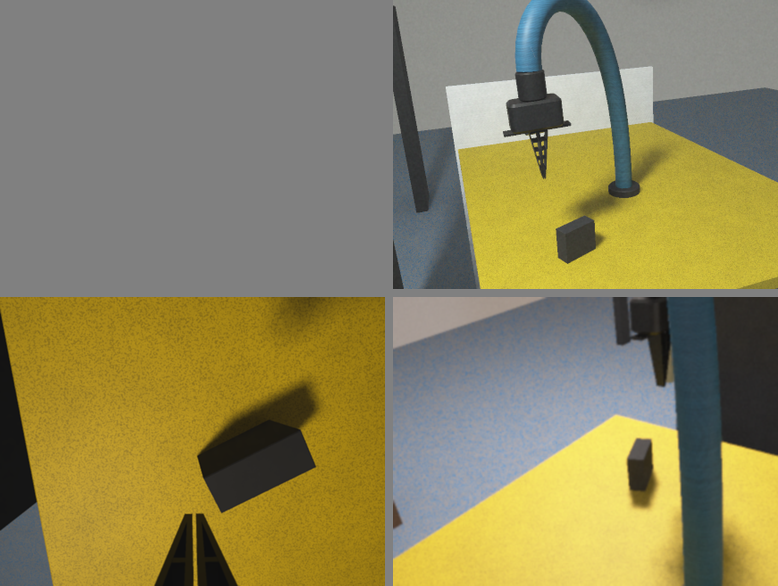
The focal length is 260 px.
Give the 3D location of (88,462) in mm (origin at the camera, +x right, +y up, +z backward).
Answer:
(-104, -21, -262)

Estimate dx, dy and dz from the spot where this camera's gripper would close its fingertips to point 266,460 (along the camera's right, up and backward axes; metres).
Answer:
(0.054, 0.017, -0.112)

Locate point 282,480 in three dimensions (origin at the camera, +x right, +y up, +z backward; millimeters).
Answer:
(68, -30, -200)

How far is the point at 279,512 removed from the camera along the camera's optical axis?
0.283m

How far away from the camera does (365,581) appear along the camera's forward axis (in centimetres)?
30.5

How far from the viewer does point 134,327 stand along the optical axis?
0.790 ft

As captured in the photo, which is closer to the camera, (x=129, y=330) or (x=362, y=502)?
(x=129, y=330)

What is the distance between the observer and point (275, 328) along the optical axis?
0.812 feet

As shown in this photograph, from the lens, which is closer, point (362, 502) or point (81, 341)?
point (81, 341)

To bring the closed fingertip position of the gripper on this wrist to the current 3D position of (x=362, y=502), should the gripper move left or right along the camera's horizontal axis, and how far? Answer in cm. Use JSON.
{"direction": "right", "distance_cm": 18.4}

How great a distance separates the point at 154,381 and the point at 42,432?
11.8cm

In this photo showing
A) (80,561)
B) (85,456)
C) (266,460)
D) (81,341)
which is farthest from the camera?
(80,561)

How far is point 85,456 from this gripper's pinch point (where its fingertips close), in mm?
206

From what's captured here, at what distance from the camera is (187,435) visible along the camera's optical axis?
0.262 m

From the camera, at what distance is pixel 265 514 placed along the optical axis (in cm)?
28.3

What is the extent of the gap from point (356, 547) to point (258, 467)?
0.641ft

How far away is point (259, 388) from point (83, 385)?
16.8 centimetres

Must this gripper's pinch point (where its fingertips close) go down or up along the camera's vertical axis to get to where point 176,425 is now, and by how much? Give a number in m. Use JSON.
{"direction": "up", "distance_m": 0.046}

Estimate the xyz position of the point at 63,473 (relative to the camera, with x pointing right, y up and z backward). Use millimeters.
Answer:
(-128, -32, -263)

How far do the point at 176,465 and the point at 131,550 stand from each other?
10.6cm

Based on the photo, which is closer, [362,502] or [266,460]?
[266,460]

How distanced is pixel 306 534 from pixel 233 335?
22.4 centimetres

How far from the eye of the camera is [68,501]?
0.269m

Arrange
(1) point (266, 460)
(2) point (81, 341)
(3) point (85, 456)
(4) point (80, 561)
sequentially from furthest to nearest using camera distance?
1. (4) point (80, 561)
2. (3) point (85, 456)
3. (2) point (81, 341)
4. (1) point (266, 460)

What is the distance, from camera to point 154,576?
0.951 ft

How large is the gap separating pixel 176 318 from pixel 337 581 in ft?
1.092

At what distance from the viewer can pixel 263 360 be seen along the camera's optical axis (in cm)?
25.2
